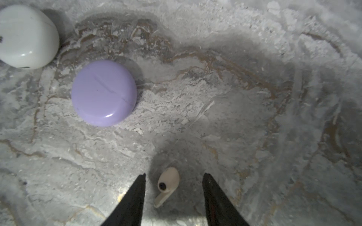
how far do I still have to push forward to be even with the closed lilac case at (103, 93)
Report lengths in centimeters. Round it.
3 centimeters
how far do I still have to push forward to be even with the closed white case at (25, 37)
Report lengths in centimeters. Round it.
5 centimeters
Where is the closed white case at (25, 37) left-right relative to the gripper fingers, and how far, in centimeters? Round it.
left by 12 centimeters
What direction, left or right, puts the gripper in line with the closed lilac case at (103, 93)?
left
